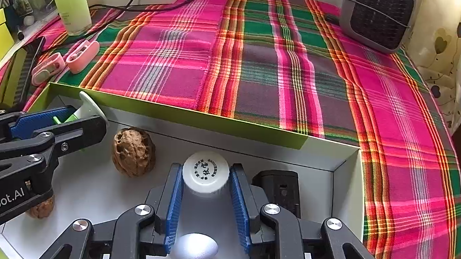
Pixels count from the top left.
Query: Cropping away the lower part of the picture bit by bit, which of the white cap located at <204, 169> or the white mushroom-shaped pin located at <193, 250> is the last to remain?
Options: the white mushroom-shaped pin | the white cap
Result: the white cap
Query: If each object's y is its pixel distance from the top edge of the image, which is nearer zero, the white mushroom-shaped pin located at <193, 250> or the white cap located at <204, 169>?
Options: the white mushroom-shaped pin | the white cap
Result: the white cap
